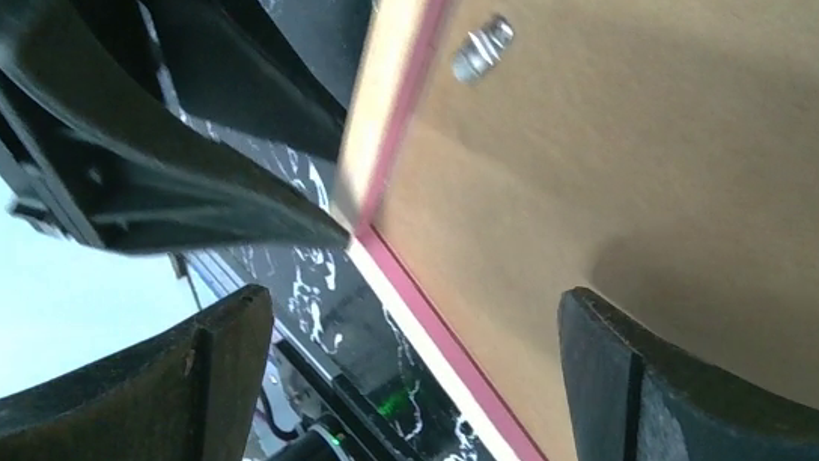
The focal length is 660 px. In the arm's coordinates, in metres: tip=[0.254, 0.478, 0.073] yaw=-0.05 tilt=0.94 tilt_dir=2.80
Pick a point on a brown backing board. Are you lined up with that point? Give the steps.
Brown backing board: pixel (761, 145)
Spot straight below the gripper: (539, 233)
Error right in the image ≈ 0.047 m
Error up in the image ≈ 0.047 m
Image right, in the arm's axes = (cos(yaw), sin(yaw)) = (cos(-0.05), sin(-0.05)) = (0.999, -0.050)
Image up, in the arm's axes = (-sin(yaw), cos(yaw)) = (0.050, 0.999)
Move = error right · image right + error up · image up = 0.047 · (0.999, -0.050) + 0.047 · (0.050, 0.999) = (0.049, 0.045) m
Goal = tip + move = (0.254, 0.478) + (0.049, 0.045) = (0.303, 0.523) m
Length of the move = √(0.049² + 0.045²) = 0.067 m
Lined up (within 0.02 m)? 0.067 ≥ 0.02, so no
